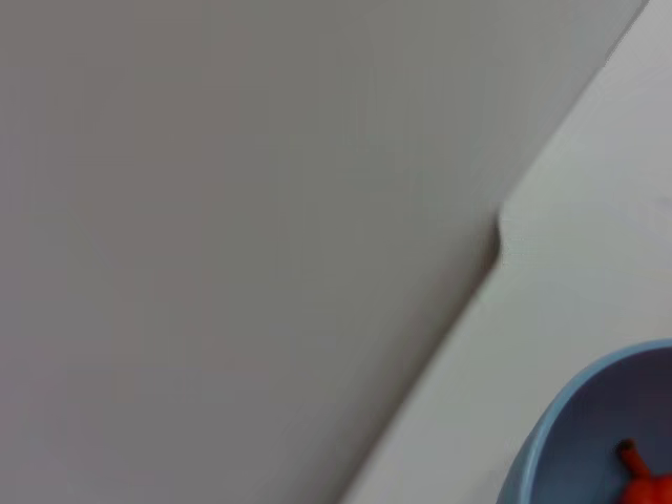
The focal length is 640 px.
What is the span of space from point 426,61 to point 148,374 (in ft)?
0.74

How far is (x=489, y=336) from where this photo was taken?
1.310 feet

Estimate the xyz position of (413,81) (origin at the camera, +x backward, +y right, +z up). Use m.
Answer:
(-0.356, 0.047, 0.096)

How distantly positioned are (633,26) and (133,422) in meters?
0.53

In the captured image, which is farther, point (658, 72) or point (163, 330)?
point (658, 72)

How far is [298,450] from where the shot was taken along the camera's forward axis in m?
0.36

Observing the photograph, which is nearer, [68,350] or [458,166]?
[68,350]

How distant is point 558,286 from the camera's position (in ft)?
1.33

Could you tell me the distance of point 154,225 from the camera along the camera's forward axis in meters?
0.26

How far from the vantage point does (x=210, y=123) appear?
0.26 m

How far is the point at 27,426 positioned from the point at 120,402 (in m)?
0.04

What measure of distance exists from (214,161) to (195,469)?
145 millimetres

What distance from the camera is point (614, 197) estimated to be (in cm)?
44.0

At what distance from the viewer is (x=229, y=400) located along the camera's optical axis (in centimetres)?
30.8

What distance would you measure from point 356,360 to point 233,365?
0.10 m

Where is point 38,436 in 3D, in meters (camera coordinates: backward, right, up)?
(-0.240, -0.108, -0.067)

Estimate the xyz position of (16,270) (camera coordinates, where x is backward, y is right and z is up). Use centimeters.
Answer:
(-21.9, -10.6, -0.5)

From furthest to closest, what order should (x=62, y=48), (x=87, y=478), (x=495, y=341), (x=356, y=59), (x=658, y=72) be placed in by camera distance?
(x=658, y=72), (x=495, y=341), (x=356, y=59), (x=87, y=478), (x=62, y=48)

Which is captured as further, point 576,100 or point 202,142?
point 576,100

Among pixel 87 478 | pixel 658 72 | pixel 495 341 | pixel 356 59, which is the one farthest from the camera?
pixel 658 72

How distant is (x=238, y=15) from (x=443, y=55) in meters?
0.15

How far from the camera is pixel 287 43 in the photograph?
0.28 meters

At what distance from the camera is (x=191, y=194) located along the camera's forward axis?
0.26 meters
